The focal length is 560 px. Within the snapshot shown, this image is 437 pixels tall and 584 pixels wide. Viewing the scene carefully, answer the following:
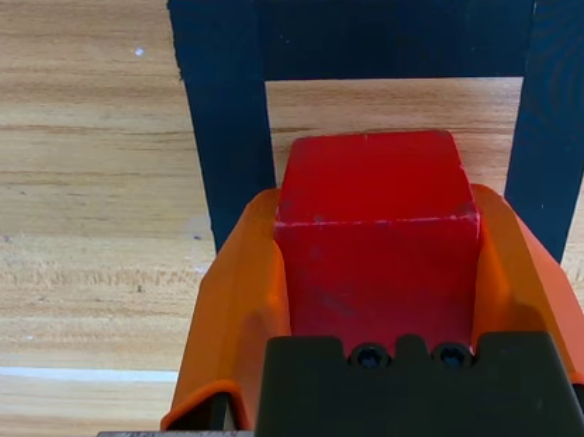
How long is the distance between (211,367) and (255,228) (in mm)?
37

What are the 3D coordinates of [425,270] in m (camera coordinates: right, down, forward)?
(0.029, 0.011, 0.118)

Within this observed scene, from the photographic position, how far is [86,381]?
0.212 m

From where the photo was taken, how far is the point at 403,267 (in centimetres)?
11.8

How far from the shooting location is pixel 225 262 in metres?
0.117

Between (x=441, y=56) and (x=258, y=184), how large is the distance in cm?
5.9

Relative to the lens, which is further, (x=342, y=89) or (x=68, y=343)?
(x=68, y=343)

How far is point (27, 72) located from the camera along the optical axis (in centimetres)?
14.0

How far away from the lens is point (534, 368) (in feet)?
0.249

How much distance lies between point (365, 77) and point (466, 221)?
0.044 m

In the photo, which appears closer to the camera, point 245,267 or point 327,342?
point 327,342

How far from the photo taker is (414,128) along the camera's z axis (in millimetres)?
137

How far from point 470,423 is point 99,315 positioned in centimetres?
14.8

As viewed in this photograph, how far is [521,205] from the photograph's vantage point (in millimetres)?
146

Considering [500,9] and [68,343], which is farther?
[68,343]

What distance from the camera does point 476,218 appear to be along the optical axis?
4.31 inches

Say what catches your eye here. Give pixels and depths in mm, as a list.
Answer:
- black tape rectangle [390,35]: 123 mm
- red cube [376,229]: 113 mm

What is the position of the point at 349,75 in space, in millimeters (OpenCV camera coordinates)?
(14, -34, 130)
